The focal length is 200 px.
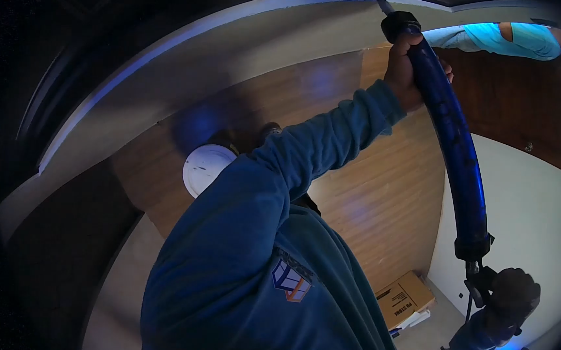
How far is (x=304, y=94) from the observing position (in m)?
1.202

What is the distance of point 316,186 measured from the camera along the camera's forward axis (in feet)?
4.859

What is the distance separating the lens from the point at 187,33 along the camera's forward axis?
0.221 m

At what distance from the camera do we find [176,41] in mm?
225

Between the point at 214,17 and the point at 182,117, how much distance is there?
3.711 ft

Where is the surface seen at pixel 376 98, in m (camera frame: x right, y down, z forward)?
(0.126, -0.103, 0.230)

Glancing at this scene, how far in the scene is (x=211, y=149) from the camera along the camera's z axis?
954 mm

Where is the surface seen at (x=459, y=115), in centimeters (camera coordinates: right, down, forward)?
(23.0, -7.9, 17.4)

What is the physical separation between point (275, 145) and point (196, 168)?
30.52 inches

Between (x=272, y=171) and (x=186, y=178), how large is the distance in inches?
32.01

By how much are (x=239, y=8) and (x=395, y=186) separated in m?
1.836

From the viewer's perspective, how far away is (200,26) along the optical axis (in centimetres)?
22.0

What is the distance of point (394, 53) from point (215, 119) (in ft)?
3.992

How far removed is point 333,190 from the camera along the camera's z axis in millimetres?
1531

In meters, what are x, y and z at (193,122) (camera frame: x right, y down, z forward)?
(-0.597, -0.349, 1.230)

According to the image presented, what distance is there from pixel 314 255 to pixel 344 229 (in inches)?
63.62

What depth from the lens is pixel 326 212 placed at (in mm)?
1623

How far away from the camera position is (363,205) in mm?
1658
